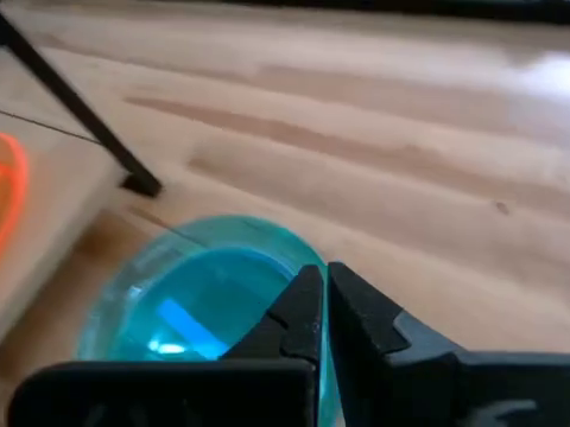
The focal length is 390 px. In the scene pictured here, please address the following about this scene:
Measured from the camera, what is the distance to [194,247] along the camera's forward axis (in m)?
0.241

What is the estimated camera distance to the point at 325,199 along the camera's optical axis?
24.3 cm

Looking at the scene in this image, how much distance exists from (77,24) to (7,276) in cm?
37.3

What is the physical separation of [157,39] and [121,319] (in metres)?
0.294

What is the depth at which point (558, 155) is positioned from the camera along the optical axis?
21.5 centimetres

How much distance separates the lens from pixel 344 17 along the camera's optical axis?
32.6 cm

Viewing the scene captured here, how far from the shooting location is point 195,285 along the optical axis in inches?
9.03

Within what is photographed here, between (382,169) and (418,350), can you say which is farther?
(382,169)

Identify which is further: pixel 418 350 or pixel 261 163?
pixel 261 163

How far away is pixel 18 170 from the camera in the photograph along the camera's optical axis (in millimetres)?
262

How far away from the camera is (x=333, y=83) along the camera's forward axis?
29.1 centimetres

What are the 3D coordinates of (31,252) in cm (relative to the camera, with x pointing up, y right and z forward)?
(-2.2, -14.7, 22.4)

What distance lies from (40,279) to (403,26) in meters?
0.306

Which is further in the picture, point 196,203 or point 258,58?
point 258,58

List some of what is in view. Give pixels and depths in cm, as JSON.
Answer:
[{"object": "cyan plate", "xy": [196, 301], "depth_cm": 22.6}, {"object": "butcher-block table", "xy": [435, 154], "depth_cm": 23.7}]

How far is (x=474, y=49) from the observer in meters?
0.270

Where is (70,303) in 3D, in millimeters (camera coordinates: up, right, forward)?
(-60, -143, 257)

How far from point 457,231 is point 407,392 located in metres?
0.178
